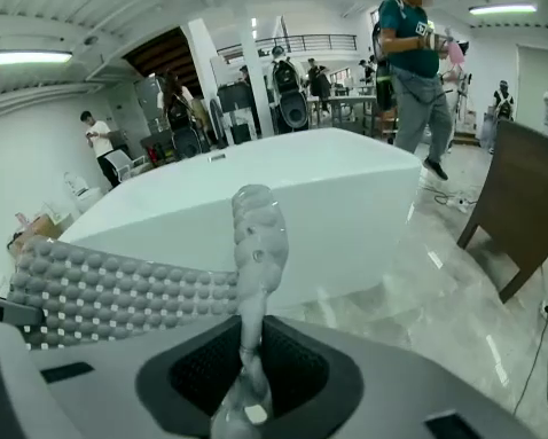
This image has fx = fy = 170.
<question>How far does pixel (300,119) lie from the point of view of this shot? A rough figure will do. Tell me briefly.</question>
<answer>Depth: 2.1 m.</answer>
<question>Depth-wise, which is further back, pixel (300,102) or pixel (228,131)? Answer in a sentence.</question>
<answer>My answer is pixel (228,131).</answer>
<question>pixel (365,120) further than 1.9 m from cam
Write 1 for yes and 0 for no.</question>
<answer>1</answer>
